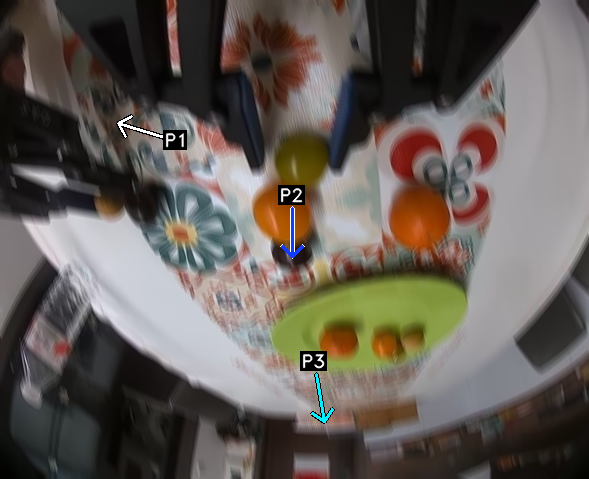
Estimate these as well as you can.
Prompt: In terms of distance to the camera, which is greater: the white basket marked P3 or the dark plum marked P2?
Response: The white basket.

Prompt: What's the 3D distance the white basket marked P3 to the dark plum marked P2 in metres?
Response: 0.894 meters.

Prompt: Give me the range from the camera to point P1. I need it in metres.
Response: 0.110 meters.

